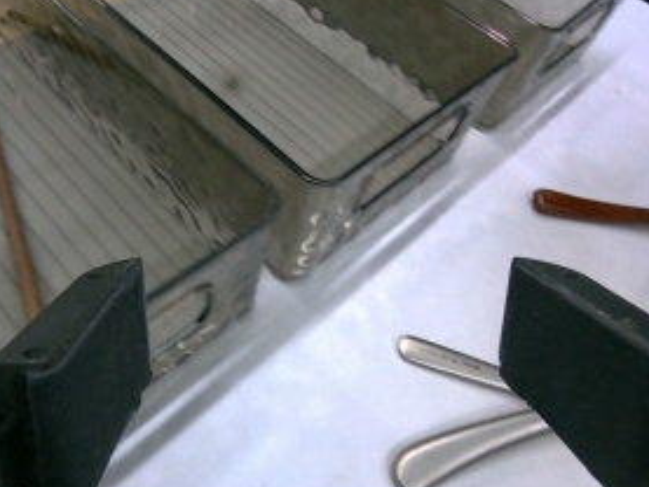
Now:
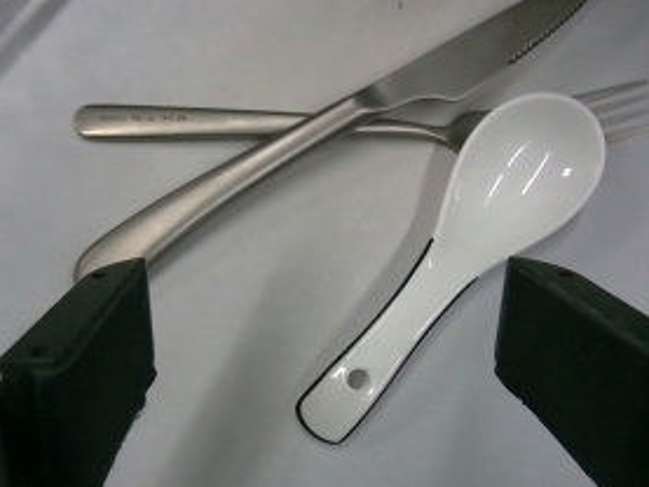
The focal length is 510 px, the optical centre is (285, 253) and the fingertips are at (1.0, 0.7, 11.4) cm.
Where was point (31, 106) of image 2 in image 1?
[369, 323]
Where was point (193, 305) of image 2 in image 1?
out of view
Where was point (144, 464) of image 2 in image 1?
out of view
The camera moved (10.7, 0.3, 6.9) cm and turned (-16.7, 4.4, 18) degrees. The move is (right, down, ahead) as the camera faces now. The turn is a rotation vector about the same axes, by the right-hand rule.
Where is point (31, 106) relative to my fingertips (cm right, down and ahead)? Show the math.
Same point in image 1: (369, 323)
Lens distortion: small
Corrected for the turn = (369, 323) rotated by (16.7, -4.4, -18) degrees = (324, 152)
Shift in x = 324 − 31 = 293 px
Pixels from centre = 324 − 285 = 39 px
Depth = (focal length × move right − pixels from centre × move ahead) / shift = (510 × 10.7 − 39 × 6.9) / 293 = (5457 − 269.1) / 293 = 5187.9 / 293 = 17.7 cm
Right of the camera = (x − centre x) × depth / focal length = (31 − 285) × 17.7 / 510 = -8.8 cm
Down from the camera = (y − centre y) × depth / focal length = (106 − 253) × 17.7 / 510 = -5.1 cm
From the fingertips = (right, down, depth) − fingertips = (-8.8, -5.1, 17.7) − (1.0, 0.7, 11.4) = (-9.8, -5.8, 6.3) cm
Is that point where the fingertips would close? no
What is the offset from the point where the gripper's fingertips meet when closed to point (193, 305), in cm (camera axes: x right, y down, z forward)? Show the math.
Same point in image 1: out of view, so can't triangulate
Estimated depth ≈ 15.8 cm
Right of the camera = (x − centre x) × depth / focal length = (193 − 285) × 15.8 / 510 = -2.9 cm
Down from the camera = (y − centre y) × depth / focal length = (305 − 253) × 15.8 / 510 = 1.6 cm
From the fingertips = (right, down, depth) − fingertips = (-2.9, 1.6, 15.8) − (1.0, 0.7, 11.4) = (-3.9, 0.9, 4.4) cm
Is that point where the fingertips would close? no
